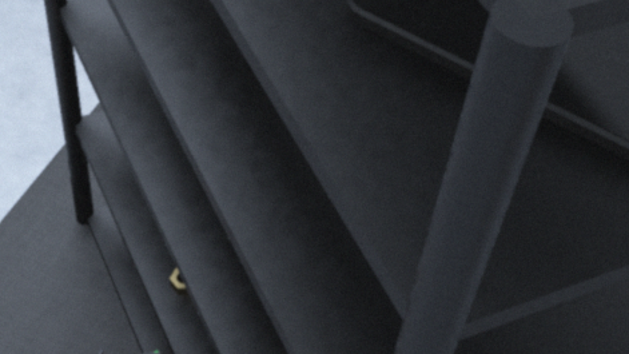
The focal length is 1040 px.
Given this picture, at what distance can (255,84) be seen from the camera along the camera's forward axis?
1.936 ft

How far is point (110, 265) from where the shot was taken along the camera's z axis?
0.979 m

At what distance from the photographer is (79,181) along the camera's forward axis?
3.182 ft

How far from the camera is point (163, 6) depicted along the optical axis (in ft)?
2.059

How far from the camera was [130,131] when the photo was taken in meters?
0.737

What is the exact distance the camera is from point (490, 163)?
255 mm

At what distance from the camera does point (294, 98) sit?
1.306 ft

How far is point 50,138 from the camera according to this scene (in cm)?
193.2
